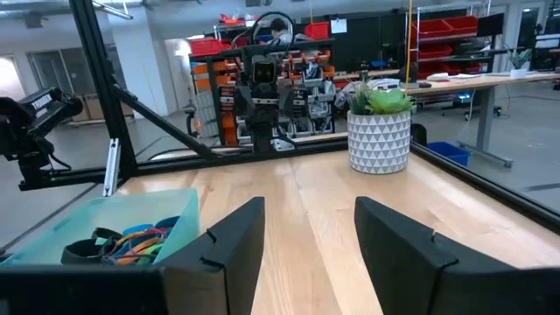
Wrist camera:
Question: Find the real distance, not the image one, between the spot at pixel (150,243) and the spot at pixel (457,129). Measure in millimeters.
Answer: 3732

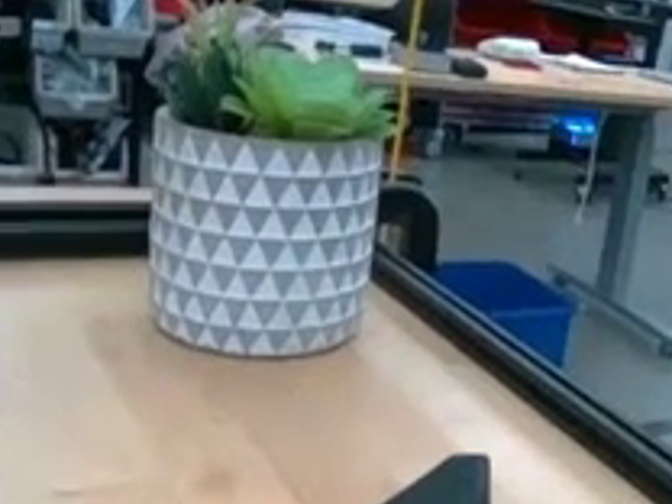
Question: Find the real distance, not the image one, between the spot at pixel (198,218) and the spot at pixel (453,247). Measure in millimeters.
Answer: 2928

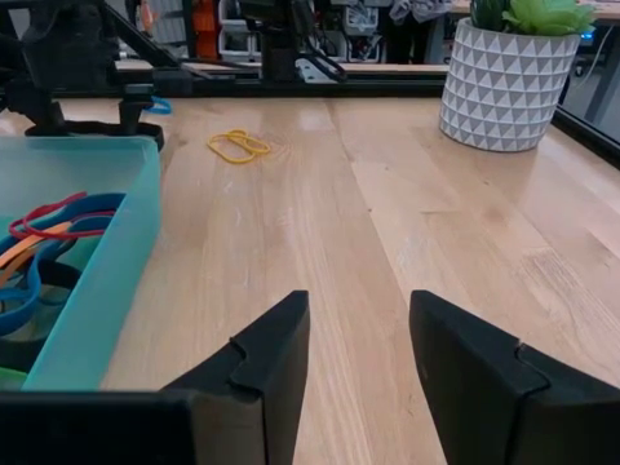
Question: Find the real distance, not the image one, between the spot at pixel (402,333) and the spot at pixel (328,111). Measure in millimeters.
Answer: 384

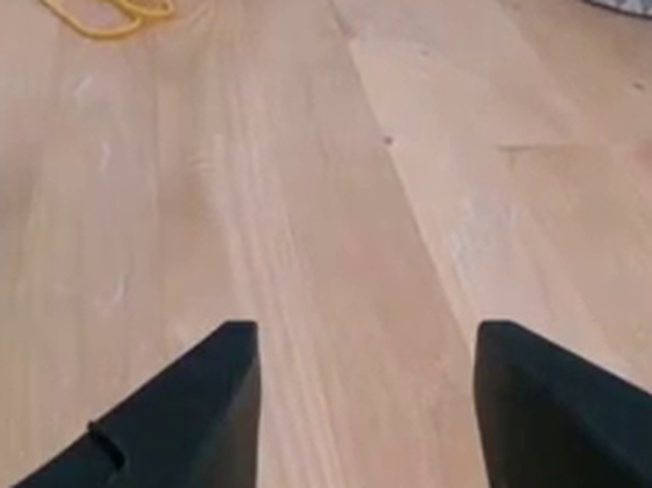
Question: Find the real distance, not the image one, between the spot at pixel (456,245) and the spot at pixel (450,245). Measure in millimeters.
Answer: 2

